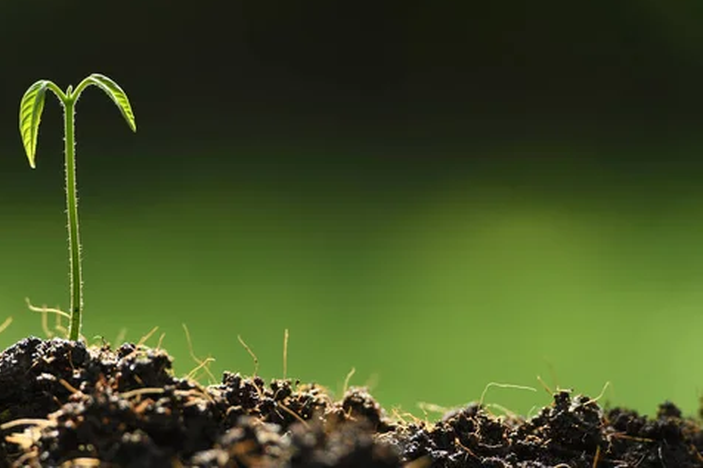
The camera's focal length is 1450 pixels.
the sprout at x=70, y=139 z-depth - 35.1 centimeters
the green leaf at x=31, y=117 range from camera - 34.3 centimeters
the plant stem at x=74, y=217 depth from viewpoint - 35.3 centimeters
